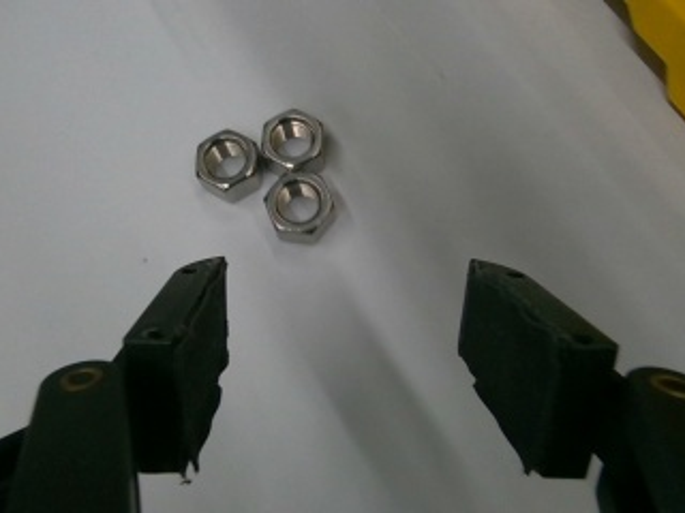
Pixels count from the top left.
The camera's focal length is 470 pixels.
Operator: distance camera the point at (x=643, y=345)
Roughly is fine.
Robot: I'd estimate 15 cm.
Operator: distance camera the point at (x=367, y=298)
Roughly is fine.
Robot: I'd estimate 15 cm.
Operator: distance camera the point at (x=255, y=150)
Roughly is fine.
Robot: I'd estimate 16 cm.
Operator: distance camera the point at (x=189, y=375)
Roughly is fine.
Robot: I'd estimate 7 cm.
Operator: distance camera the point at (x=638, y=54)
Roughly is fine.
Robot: I'd estimate 17 cm.
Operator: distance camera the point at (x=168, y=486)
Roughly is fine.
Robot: I'd estimate 14 cm.
